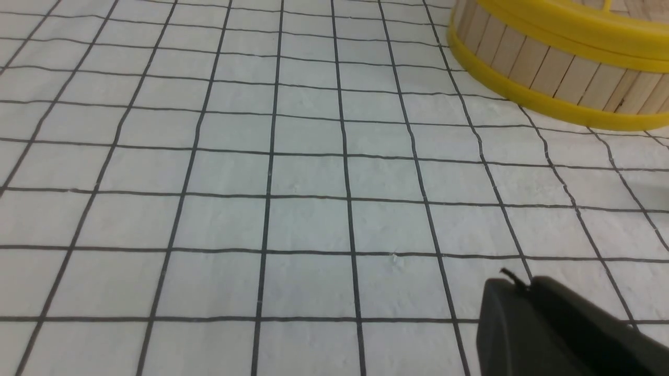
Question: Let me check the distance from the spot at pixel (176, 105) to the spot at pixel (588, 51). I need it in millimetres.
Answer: about 283 millimetres

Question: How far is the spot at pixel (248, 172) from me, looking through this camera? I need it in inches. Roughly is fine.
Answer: about 11 inches

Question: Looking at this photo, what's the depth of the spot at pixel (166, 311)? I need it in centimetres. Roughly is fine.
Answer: about 22 centimetres

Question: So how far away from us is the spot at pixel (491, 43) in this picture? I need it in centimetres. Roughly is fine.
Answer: about 37 centimetres

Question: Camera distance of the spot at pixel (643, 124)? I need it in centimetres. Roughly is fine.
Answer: about 36 centimetres

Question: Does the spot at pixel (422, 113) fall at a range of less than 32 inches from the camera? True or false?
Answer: true

